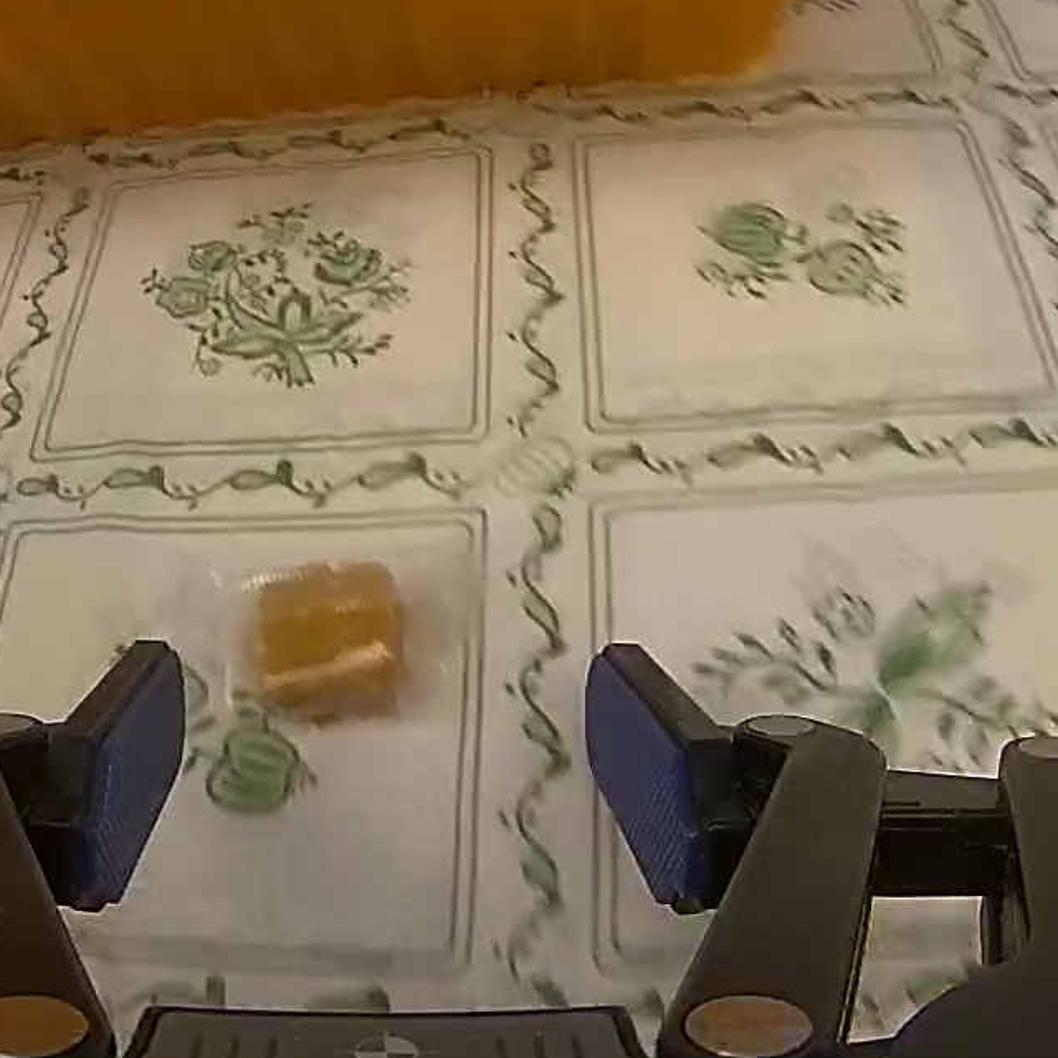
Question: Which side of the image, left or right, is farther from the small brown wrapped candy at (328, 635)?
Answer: right

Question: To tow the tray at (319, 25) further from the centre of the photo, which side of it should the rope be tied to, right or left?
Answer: left

